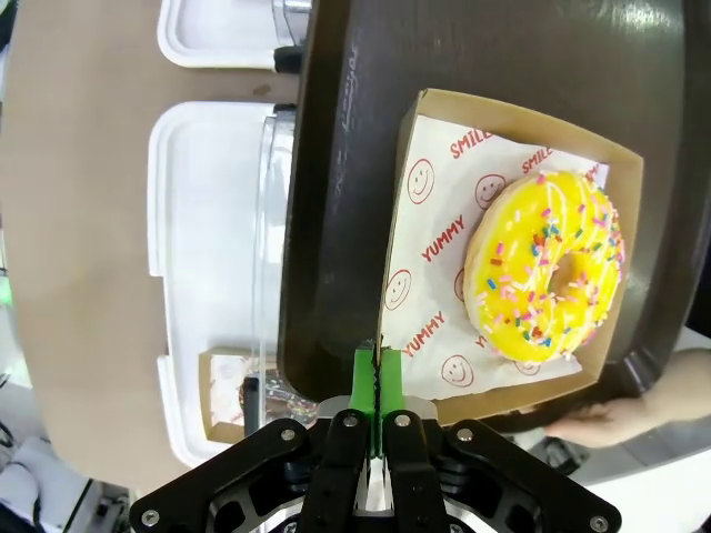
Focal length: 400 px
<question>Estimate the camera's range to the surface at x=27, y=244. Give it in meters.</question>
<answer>Close to 0.390 m.</answer>
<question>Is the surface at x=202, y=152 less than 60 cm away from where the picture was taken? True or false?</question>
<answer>true</answer>
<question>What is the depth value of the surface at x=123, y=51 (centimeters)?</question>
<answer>Roughly 33.5 cm.</answer>
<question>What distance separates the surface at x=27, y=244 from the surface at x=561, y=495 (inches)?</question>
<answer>My estimate is 22.6 in.</answer>
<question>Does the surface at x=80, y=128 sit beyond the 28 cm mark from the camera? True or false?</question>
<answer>true</answer>
